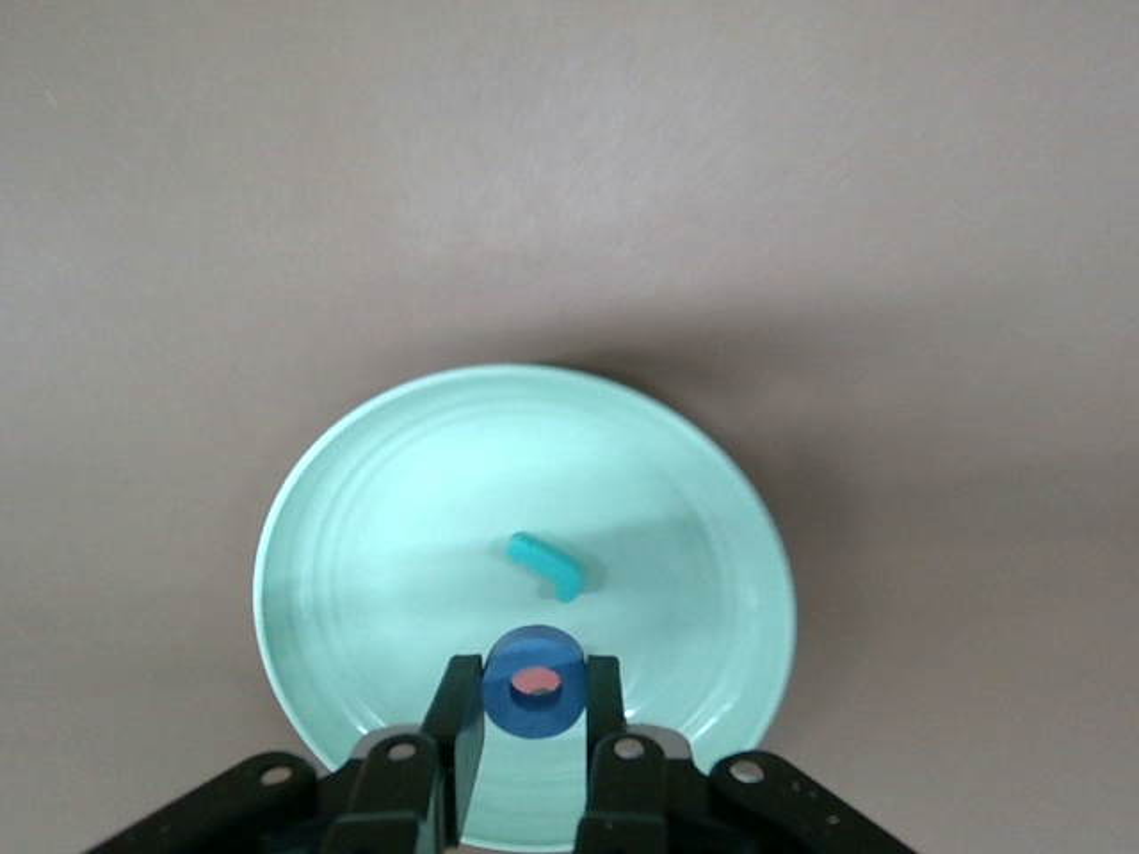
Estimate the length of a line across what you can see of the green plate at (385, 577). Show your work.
Physical size ≈ 18.7 cm
Edge pixels: (257, 565), (787, 568)
Size in the image = √((787 − 257)² + (568 − 565)²) = 530 px
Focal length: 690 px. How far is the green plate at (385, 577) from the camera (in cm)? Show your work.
Depth = focal length × physical size ÷ size in the image = 690 × 18.7 ÷ 530 = 24.3 cm
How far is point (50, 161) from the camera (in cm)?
24.1
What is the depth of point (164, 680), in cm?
29.3
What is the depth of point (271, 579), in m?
0.25
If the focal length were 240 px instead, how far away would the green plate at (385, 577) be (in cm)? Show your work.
Depth = focal length × physical size ÷ size in the image = 240 × 18.7 ÷ 530 = 8.5 cm
